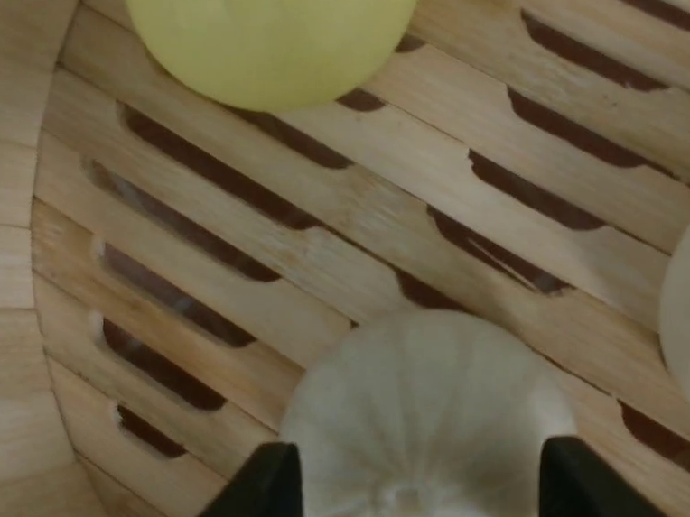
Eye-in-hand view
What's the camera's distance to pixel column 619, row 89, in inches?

6.0 in

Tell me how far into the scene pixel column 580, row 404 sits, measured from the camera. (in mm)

150 mm

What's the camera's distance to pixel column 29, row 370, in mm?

177 mm

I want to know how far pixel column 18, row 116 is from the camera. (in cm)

18.6 cm

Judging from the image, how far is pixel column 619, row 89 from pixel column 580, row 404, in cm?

5.9 cm

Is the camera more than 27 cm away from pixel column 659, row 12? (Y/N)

N

